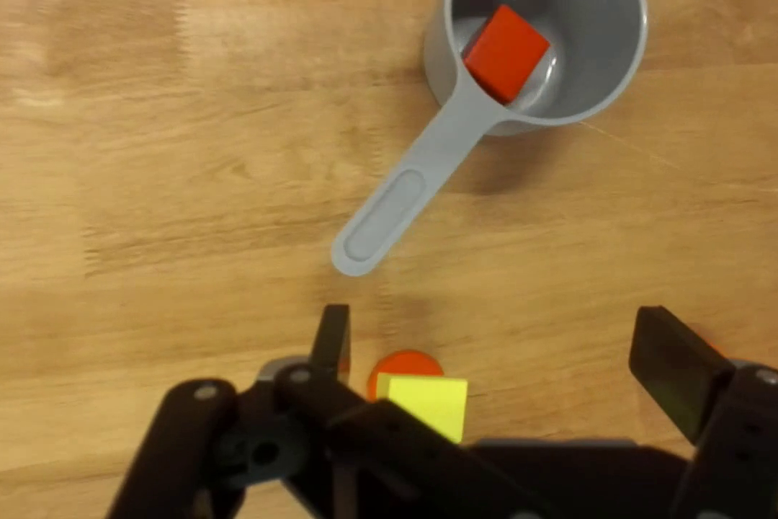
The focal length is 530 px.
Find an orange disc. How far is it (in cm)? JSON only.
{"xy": [410, 360], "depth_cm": 25.1}
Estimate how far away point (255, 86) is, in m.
0.241
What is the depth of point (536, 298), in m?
0.273
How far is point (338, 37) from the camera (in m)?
0.248
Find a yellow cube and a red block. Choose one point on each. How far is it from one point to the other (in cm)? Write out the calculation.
Yellow cube: pixel (428, 404), depth ~ 22.2 cm
Red block: pixel (506, 53), depth ~ 22.5 cm
Difference in the image plane ~ 15.2 cm
Depth difference = 22.5 - 22.2 = 0.3 cm
Straight-line distance = sqrt(difference in the image plane**2 + depth difference**2) = sqrt(15.2**2 + 0.3**2) = 15.2 cm
